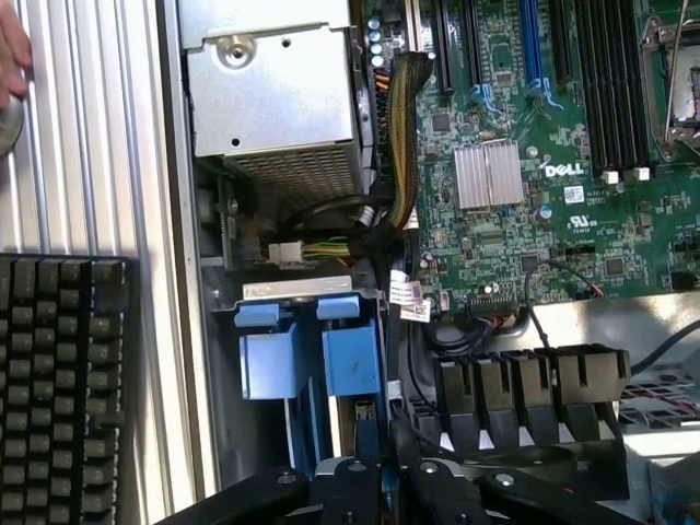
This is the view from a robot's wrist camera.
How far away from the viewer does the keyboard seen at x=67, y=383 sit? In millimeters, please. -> The keyboard seen at x=67, y=383 sits about 303 mm away.
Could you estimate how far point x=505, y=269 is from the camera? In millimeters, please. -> Its depth is about 299 mm.
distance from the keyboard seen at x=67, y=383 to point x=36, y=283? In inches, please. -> Straight line: 3.0 in.
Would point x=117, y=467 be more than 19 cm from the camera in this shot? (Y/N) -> Y.
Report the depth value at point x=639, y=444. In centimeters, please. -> It's 21.7 cm away.
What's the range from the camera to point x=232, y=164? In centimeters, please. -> I'd say 17.8 cm.
